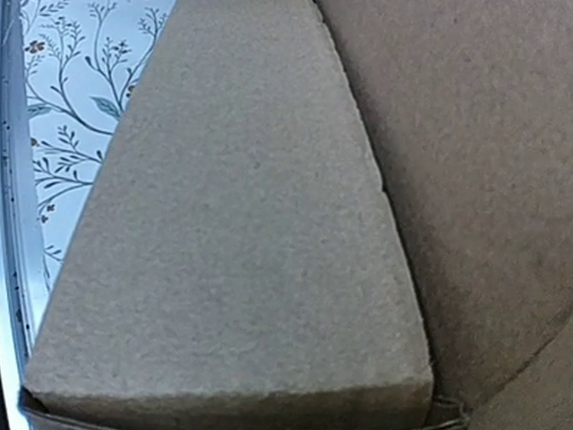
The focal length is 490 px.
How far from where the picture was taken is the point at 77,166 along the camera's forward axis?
0.22m

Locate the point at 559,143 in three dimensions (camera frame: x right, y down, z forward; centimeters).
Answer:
(3.2, -0.8, 5.1)

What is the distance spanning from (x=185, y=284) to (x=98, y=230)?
0.055 ft

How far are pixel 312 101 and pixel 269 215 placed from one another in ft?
0.12

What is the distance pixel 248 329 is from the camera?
0.06m

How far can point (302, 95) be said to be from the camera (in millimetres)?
100

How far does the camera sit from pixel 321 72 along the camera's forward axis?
109mm

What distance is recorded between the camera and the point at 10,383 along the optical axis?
16.1cm

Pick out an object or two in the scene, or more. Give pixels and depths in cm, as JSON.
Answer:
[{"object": "box", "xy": [246, 185], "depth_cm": 7.8}]

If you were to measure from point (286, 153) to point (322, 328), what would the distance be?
0.04 metres

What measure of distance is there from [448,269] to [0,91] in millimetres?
281

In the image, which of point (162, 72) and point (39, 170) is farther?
point (39, 170)

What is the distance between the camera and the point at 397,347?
0.185ft

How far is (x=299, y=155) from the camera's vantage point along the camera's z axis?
0.08 meters

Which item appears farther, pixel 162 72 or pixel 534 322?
pixel 162 72

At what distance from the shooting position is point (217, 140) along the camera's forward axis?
86 mm

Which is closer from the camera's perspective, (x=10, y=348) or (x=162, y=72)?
(x=162, y=72)

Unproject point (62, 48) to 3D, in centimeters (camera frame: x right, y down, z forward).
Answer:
(-14.5, -10.6, 28.3)
